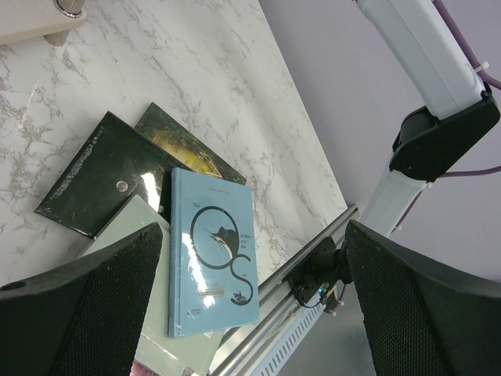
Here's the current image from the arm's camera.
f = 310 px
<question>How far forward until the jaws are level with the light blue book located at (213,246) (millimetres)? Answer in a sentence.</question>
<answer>The approach depth from the fingertips to the light blue book located at (213,246) is about 132 mm.</answer>
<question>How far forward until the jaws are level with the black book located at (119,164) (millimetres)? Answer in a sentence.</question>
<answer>The approach depth from the fingertips to the black book located at (119,164) is about 193 mm.</answer>
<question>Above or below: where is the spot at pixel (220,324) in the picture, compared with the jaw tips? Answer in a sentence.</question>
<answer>The spot at pixel (220,324) appears below the jaw tips in the picture.</answer>
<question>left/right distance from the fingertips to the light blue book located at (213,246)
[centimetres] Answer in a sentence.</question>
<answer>The off-center distance of the light blue book located at (213,246) from the gripper centerline is 5.7 cm left.</answer>
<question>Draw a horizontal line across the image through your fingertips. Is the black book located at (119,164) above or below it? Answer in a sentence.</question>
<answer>The black book located at (119,164) appears above the fingertips in the image.</answer>
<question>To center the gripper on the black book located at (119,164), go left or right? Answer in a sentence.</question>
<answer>From the hand's current position, the black book located at (119,164) is to the left.</answer>
